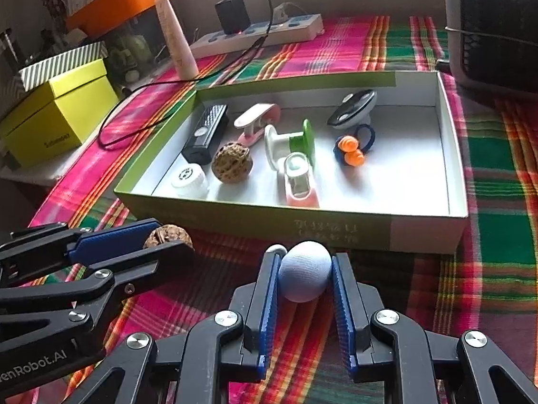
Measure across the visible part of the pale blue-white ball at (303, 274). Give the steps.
Actual size ≈ 2.4 cm
Edge pixels: (301, 302), (307, 241)
Size in the image = √((307 - 301)² + (302 - 241)²) = 61 px
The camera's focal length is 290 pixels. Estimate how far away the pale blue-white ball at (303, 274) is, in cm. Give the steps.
Distance = focal length · actual size / size in the image = 290 · 2.4 / 61 = 11.4 cm
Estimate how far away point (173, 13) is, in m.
0.344
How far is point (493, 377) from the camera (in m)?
0.052
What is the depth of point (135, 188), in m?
0.216
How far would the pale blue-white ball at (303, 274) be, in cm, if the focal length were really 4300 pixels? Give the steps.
Distance = focal length · actual size / size in the image = 4300 · 2.4 / 61 = 169.2 cm
